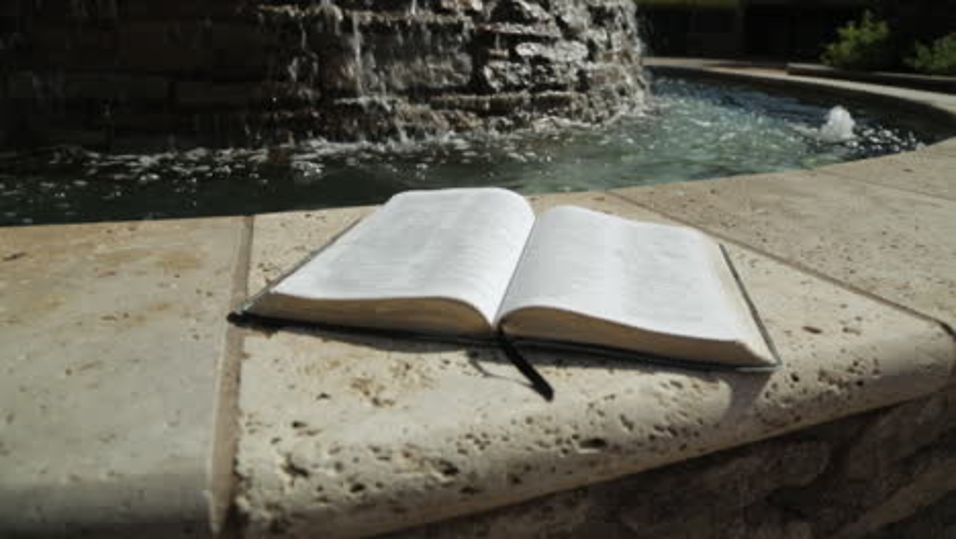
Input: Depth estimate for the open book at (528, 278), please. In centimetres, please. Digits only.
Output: 54.5
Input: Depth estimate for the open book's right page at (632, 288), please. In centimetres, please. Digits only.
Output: 54.6
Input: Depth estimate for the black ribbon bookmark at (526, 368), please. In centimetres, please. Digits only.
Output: 49.0
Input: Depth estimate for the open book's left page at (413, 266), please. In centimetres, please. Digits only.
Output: 55.6
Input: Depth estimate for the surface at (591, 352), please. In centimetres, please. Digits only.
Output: 50.8
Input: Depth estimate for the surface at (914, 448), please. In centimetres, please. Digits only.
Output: 61.2
